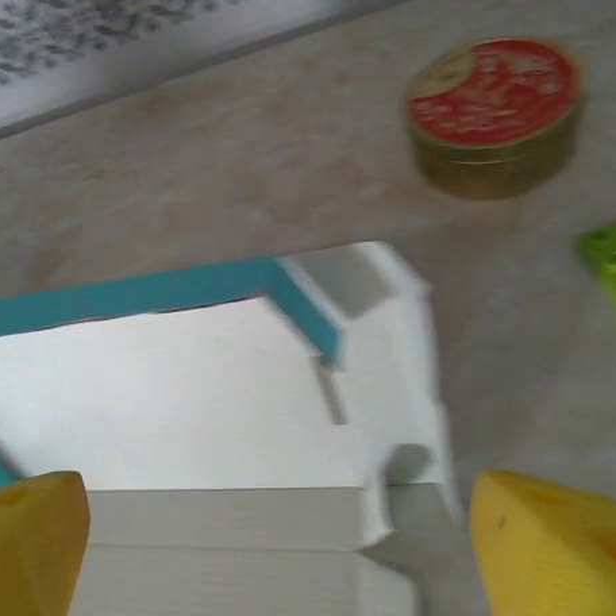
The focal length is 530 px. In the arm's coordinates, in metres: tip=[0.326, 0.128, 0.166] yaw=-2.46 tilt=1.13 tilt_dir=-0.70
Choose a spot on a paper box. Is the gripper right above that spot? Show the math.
Paper box: pixel (183, 401)
Going straight down, the gripper lands at: (420, 605)
Offset right in the picture: about -0.074 m
Offset up in the picture: about 0.069 m
Picture right, in the arm's axes = (cos(yaw), sin(yaw)) = (cos(-2.46), sin(-2.46)) = (-0.777, -0.630)
Picture up, in the arm's axes = (-sin(yaw), cos(yaw)) = (0.630, -0.777)
Move = offset right * picture right + offset up * picture up = -0.074 * (-0.777, -0.630) + 0.069 * (0.630, -0.777) = (0.101, -0.007) m
Target = tip + move = (0.326, 0.128) + (0.101, -0.007) = (0.427, 0.121) m
Length of the move = sqrt(0.101^2 + (-0.007)^2) = 0.101 m
Lined up (within 0.02 m)? 0.101 >= 0.02, so no
